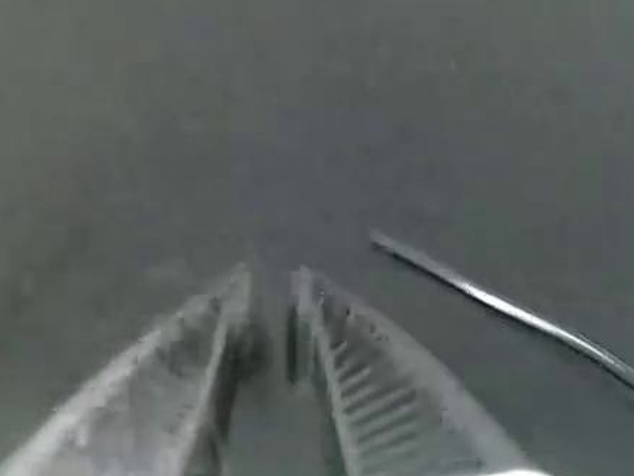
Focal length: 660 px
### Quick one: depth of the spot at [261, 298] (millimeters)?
approximately 210 millimeters

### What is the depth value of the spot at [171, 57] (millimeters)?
approximately 267 millimeters

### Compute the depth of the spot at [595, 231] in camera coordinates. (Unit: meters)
approximately 0.230 meters

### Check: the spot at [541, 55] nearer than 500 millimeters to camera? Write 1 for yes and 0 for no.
1

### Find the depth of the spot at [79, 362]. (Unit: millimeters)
approximately 197 millimeters

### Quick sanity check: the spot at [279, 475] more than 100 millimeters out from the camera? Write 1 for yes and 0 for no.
1

